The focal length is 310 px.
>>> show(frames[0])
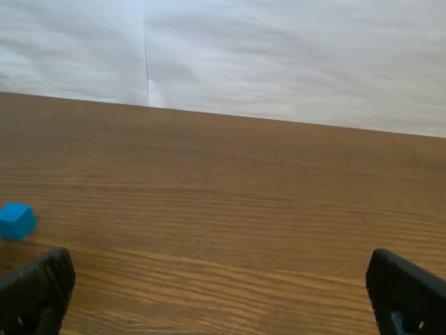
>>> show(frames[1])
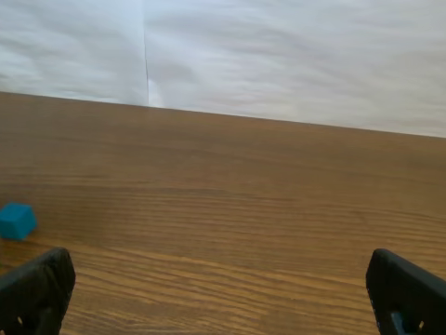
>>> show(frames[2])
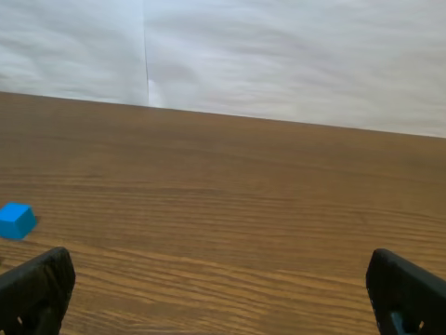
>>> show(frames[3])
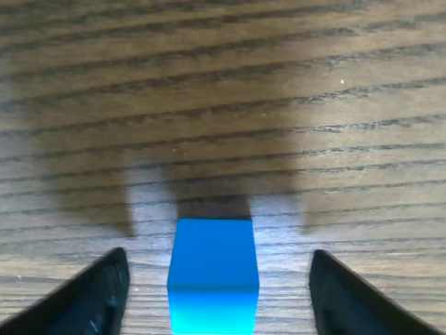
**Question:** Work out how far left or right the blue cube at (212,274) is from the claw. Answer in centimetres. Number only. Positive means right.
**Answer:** -0.2

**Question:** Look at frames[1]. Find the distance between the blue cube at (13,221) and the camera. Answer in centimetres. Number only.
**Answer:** 31.3

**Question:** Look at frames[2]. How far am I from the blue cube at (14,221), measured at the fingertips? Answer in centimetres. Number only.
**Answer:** 30.2

